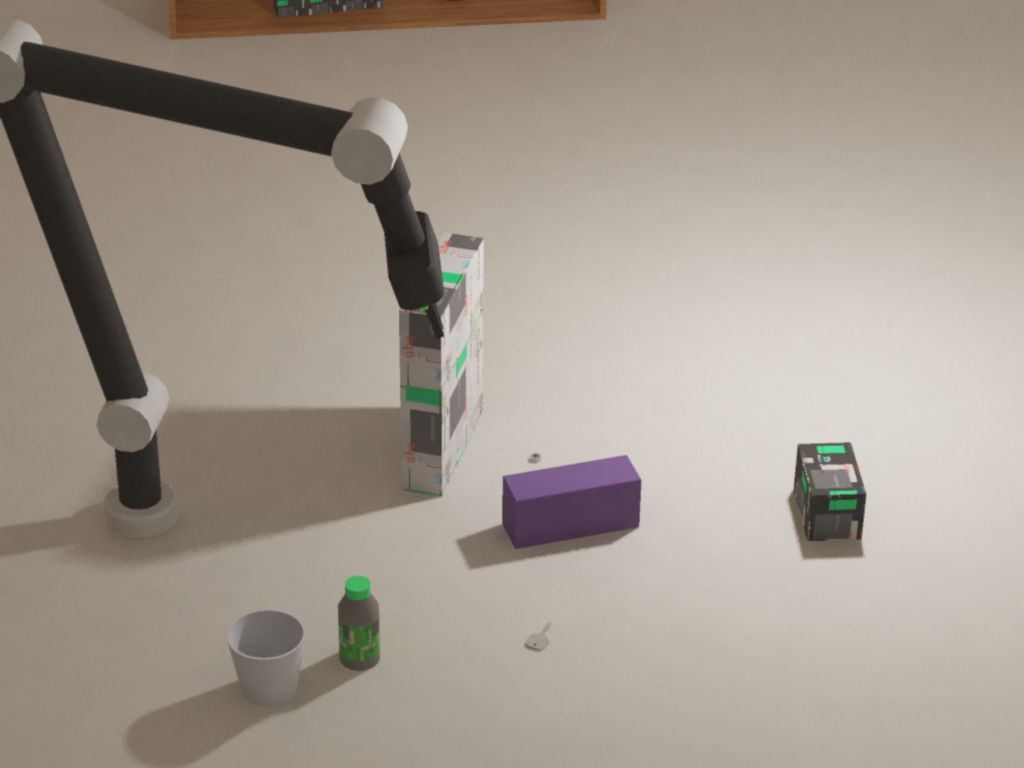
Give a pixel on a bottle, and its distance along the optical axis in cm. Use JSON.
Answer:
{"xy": [358, 625], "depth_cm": 304.2}

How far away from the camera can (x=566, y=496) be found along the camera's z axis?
3.256m

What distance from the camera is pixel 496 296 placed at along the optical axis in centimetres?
377.7

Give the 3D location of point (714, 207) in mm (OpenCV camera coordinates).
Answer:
(311, -271, 3997)

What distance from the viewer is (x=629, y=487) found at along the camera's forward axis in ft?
10.757

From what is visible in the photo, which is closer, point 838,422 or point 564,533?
point 564,533

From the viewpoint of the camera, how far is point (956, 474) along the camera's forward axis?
3.424 metres

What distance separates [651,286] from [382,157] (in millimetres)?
990

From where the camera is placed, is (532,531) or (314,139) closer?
(314,139)

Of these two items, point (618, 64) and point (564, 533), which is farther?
point (618, 64)

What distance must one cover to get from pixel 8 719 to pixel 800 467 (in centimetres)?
104.4

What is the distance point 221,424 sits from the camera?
11.483ft

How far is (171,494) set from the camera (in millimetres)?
3309

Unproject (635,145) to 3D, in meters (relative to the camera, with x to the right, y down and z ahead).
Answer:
(0.197, -0.381, 4.158)

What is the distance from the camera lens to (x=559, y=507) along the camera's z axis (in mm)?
3263

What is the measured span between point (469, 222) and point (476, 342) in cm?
55.8

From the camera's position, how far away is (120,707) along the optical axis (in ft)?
9.915

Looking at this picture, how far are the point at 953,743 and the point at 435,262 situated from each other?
810 mm

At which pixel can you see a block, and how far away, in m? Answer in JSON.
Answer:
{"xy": [571, 501], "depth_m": 3.263}
